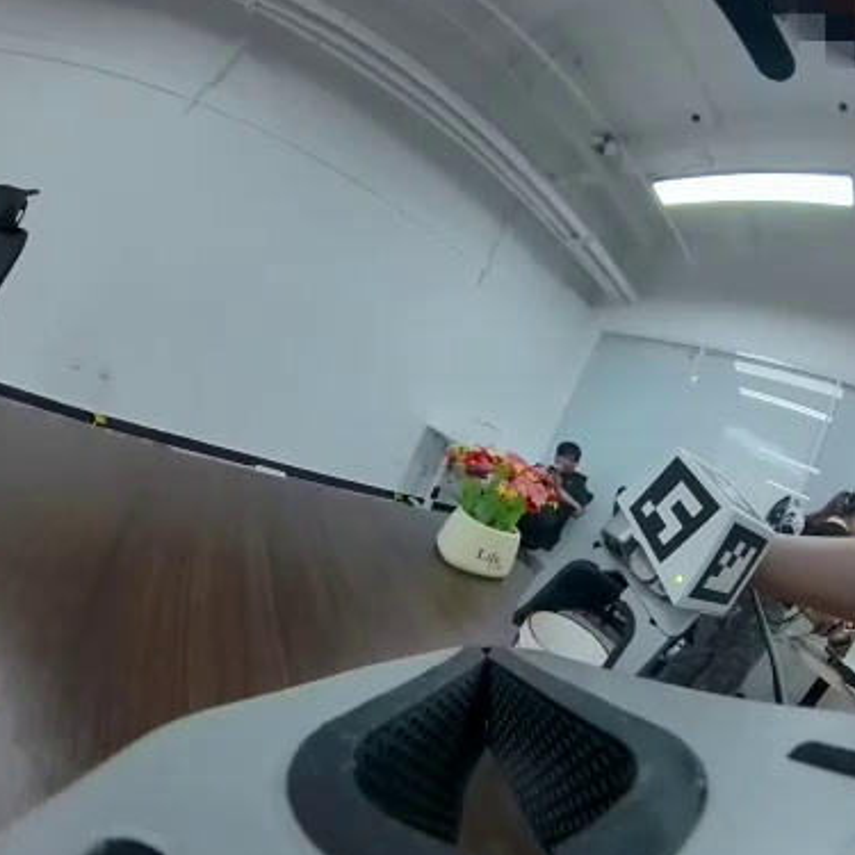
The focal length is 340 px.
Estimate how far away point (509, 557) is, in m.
0.515
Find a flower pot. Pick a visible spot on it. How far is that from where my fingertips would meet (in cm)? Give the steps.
Where the fingertips would meet: at (503, 637), depth ≈ 11.0 cm
Flower pot: at (477, 550), depth ≈ 48.5 cm
Forward = object depth − fingertip depth = 48.5 − 11.0 = 37.5 cm
Right of the fingertips ≈ -1.2 cm
Down from the fingertips ≈ 4.9 cm
Total distance = √(forward² + right² + down²) = √(37.5² + (-1.2)² + 4.9²) = 37.8 cm
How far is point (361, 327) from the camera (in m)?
2.261
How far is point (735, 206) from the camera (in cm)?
198.2
